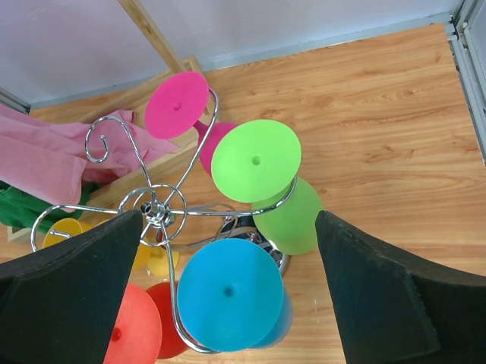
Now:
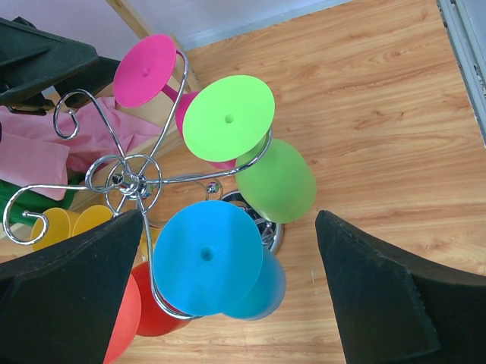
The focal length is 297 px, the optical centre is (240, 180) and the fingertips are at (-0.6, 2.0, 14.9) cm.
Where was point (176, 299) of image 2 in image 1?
[199, 333]
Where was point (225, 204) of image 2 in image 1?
[248, 243]
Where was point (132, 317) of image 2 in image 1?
[151, 341]
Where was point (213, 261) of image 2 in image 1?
[235, 298]
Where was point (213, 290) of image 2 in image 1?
[234, 327]
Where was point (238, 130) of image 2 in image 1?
[265, 173]
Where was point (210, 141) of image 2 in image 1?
[238, 181]
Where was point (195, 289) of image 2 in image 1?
[217, 325]
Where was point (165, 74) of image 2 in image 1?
[196, 111]
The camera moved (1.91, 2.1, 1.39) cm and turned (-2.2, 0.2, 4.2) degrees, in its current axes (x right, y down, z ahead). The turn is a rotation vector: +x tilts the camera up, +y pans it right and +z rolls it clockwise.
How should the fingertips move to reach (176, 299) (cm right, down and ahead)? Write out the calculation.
In image 1: (199, 333)
Lens distortion: small
With the camera's turn undone = (199, 333) rotated by (2.2, -0.2, -4.2) degrees = (209, 321)
Parallax in x = 209 - 176 = 33 px
Pixels from centre = 209 - 240 = -31 px
Depth = (focal length · move right - pixels from centre · move ahead) / parallax = (297 · 1.91 - (-31) · 1.39) / 33 = (567.27 - (-43.09)) / 33 = 610.36 / 33 = 18.5 cm
Right of the camera = (x - centre x) · depth / focal length = (176 - 240) · 18.5 / 297 = -4.0 cm
Down from the camera = (y - centre y) · depth / focal length = (299 - 180) · 18.5 / 297 = 7.4 cm
Offset = (right, down, depth) - fingertips = (-4.0, 7.4, 18.5) - (-0.6, 2.0, 14.9) = (-3.4, 5.4, 3.6) cm
Would closing now pinch that exact spot? no
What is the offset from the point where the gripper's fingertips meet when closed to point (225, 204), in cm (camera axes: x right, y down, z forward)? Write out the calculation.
In image 1: (248, 243)
Lens distortion: small
With the camera's turn undone = (248, 243) rotated by (2.2, -0.2, -4.2) degrees = (251, 230)
Parallax in x = 251 - 225 = 26 px
Pixels from centre = 251 - 240 = 11 px
Depth = (focal length · move right - pixels from centre · move ahead) / parallax = (297 · 1.91 - 11 · 1.39) / 26 = (567.27 - 15.29) / 26 = 551.98 / 26 = 21.2 cm
Right of the camera = (x - centre x) · depth / focal length = (225 - 240) · 21.2 / 297 = -1.1 cm
Down from the camera = (y - centre y) · depth / focal length = (204 - 180) · 21.2 / 297 = 1.7 cm
Offset = (right, down, depth) - fingertips = (-1.1, 1.7, 21.2) - (-0.6, 2.0, 14.9) = (-0.5, -0.3, 6.3) cm
Would closing now pinch that exact spot? no
